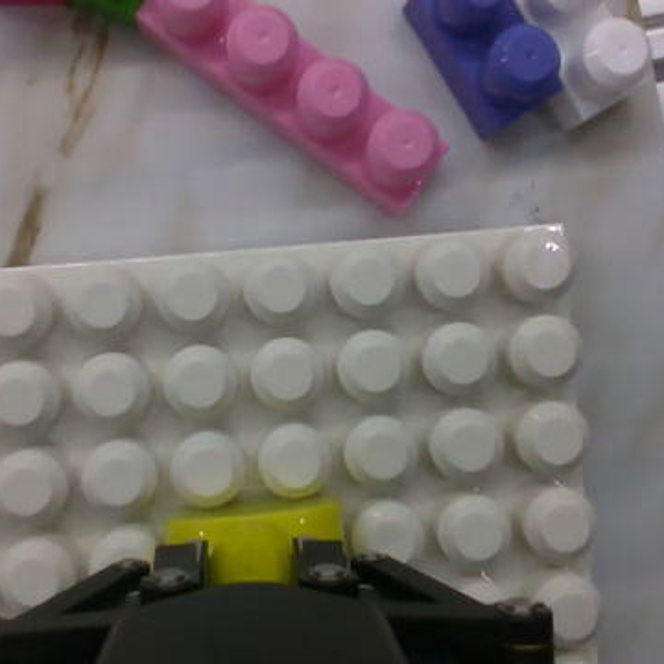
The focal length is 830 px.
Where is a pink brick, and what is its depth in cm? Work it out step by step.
Pixel: (231, 37)
Endpoints: (263, 123), (316, 50)
Apparent span = √((316 − 263)² + (123 − 50)²) = 90 px
True span ≈ 3.4 cm
Distance = focal length × true span / apparent span = 830 × 3.4 / 90 = 31.4 cm
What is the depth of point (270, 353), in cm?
23.8
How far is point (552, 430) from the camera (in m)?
0.229
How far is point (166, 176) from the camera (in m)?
0.335
